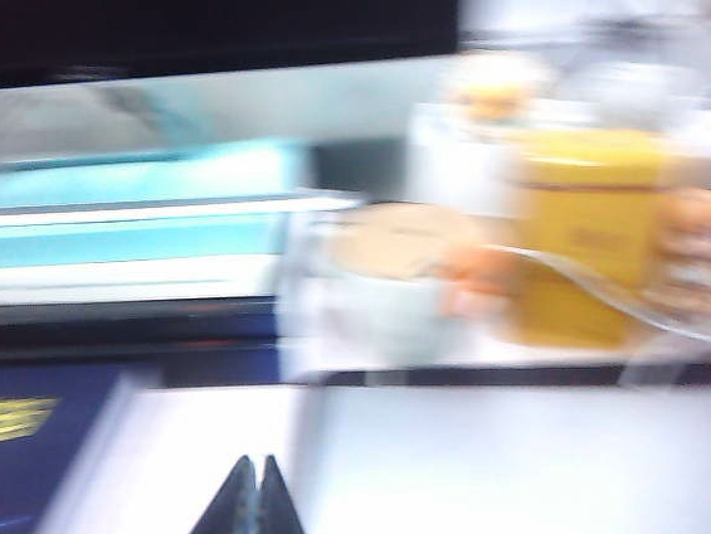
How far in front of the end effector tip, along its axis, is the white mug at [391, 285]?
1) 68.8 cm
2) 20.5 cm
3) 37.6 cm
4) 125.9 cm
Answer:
2
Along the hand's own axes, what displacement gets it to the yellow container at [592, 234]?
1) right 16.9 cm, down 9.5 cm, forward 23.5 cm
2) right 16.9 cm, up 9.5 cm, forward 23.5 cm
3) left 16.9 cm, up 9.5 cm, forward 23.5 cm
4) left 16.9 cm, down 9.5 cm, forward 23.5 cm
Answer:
1
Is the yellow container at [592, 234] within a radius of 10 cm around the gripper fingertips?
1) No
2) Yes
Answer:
1
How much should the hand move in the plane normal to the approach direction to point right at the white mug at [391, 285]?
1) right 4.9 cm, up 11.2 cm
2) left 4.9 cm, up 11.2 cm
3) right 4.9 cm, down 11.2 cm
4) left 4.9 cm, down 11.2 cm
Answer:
3
